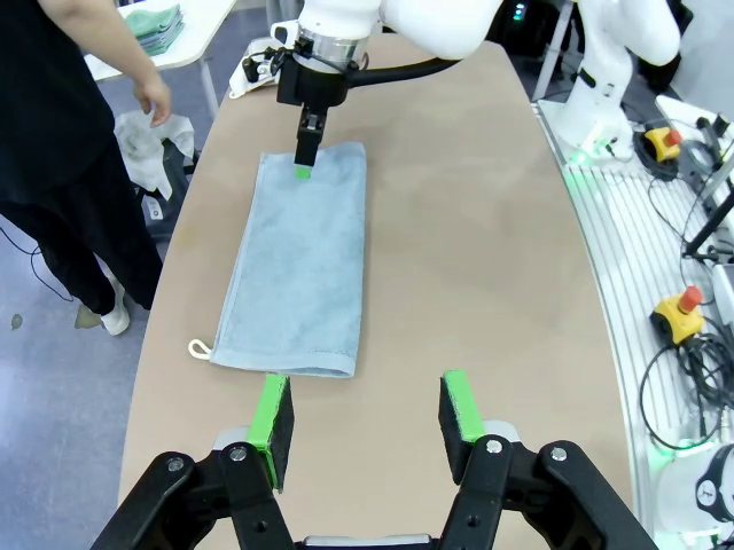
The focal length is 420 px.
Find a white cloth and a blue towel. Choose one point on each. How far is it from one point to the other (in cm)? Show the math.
White cloth: pixel (139, 140), depth ≈ 126.1 cm
Blue towel: pixel (291, 314), depth ≈ 49.5 cm
Offset in the image plane ≈ 89.5 cm
Depth offset = 126.1 - 49.5 = 76.6 cm
Distance = √(offset in the image plane² + depth offset²) = √(89.5² + 76.6²) = 117.8 cm
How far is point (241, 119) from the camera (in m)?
0.688
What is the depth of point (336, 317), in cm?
49.3
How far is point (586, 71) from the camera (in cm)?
71.8
